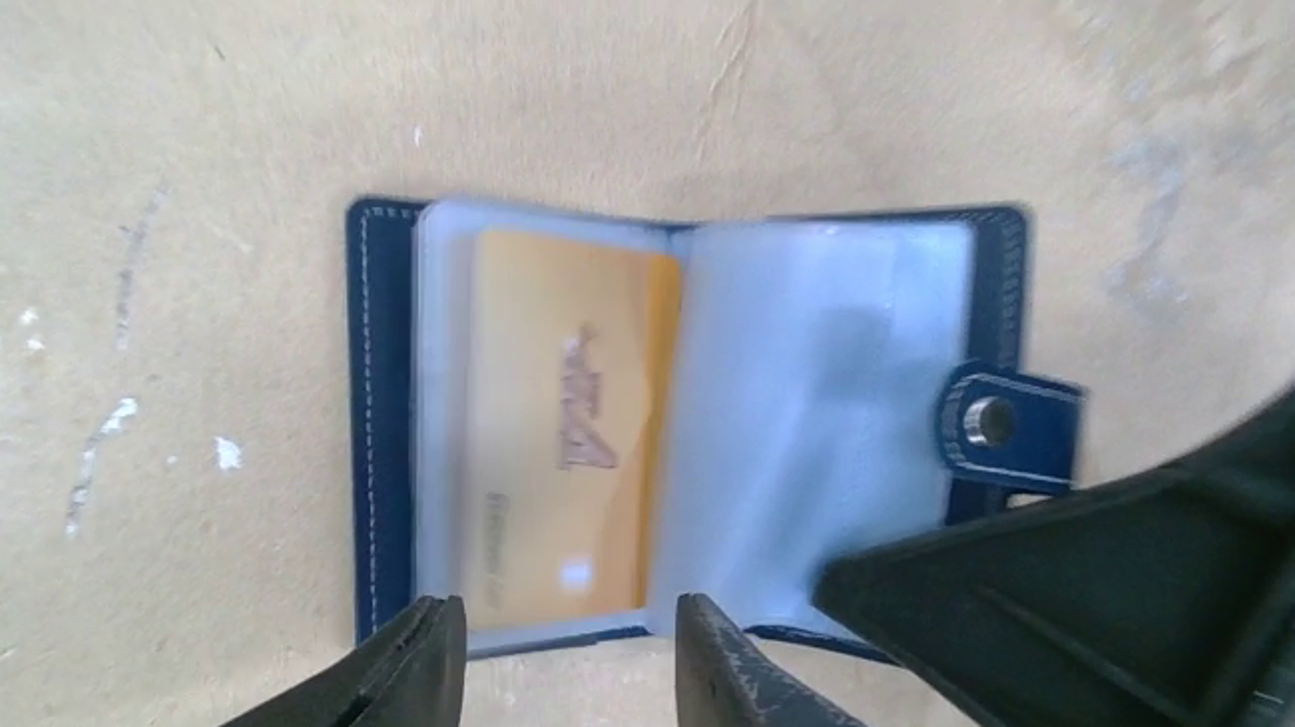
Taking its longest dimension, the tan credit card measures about 87 millimetres.
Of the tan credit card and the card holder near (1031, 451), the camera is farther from the tan credit card.
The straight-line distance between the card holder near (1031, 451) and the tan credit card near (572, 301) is 100 millimetres.
